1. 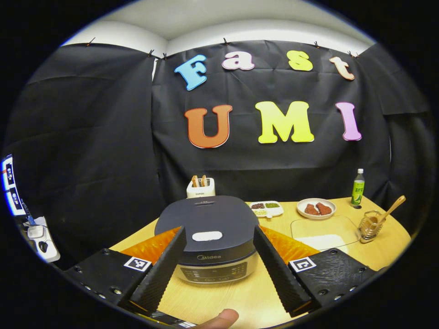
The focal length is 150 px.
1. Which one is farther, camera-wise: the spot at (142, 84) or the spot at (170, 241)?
spot at (142, 84)
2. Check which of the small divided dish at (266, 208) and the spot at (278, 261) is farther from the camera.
small divided dish at (266, 208)
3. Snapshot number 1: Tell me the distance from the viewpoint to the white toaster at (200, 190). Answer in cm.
59.7
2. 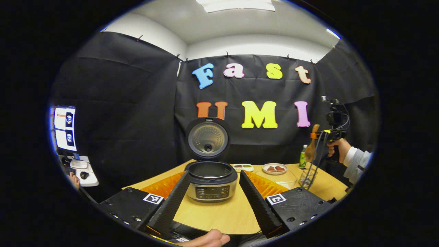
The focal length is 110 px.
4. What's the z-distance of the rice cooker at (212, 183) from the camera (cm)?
32.9
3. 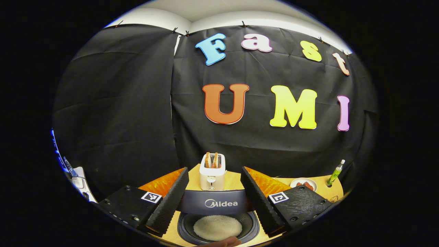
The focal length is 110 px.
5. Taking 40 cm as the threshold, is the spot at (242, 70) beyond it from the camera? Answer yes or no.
yes
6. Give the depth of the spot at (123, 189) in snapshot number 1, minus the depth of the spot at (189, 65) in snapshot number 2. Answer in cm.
-40.9
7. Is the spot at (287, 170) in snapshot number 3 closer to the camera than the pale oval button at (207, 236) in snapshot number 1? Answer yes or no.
no
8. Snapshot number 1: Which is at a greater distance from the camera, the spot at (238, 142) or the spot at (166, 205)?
spot at (166, 205)
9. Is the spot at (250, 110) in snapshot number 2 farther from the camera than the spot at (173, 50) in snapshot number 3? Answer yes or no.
yes
